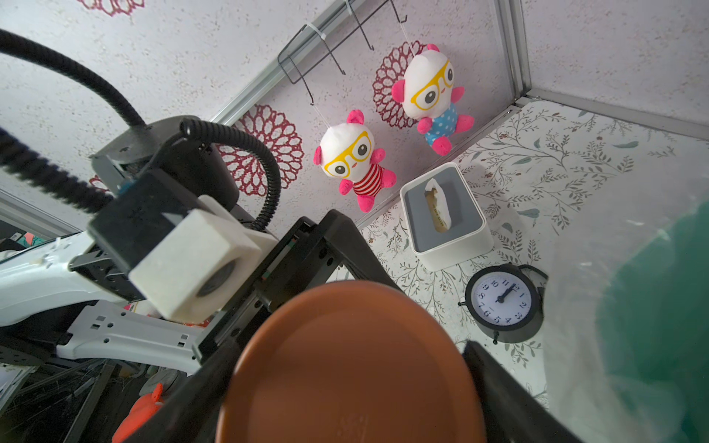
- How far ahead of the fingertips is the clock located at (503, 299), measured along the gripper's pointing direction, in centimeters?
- 19.3 cm
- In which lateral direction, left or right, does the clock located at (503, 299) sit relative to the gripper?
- Right
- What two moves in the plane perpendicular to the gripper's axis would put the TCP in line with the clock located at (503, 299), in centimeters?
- 20.3 cm right, 15.5 cm down
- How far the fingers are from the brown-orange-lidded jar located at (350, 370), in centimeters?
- 2.4 cm
